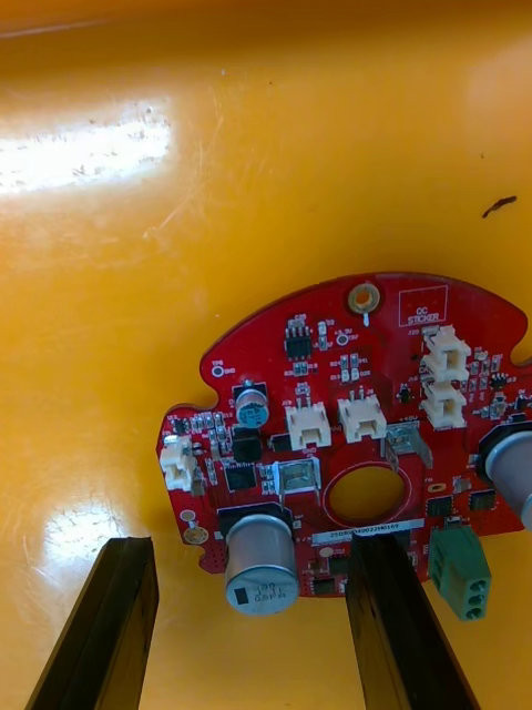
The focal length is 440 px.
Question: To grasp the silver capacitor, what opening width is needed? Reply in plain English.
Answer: Something like 15 millimetres.

